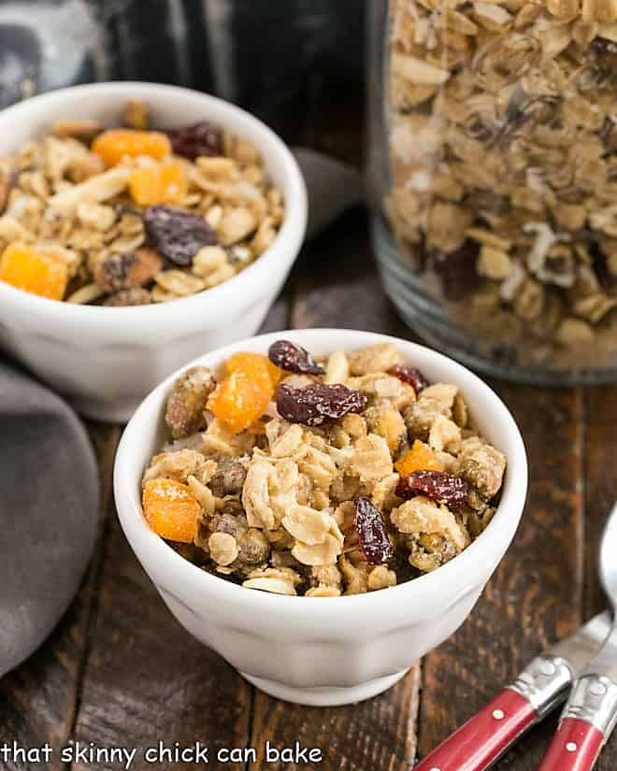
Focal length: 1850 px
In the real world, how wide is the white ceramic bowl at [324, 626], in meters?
0.085 meters.
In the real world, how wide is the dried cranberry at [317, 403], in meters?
0.010 meters.
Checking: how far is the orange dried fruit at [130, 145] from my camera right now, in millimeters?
531 millimeters.
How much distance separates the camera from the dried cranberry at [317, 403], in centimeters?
43.4 centimeters.
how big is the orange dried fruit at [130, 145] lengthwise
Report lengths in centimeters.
2.3 centimeters.
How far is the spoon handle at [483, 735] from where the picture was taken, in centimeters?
42.0 centimeters.
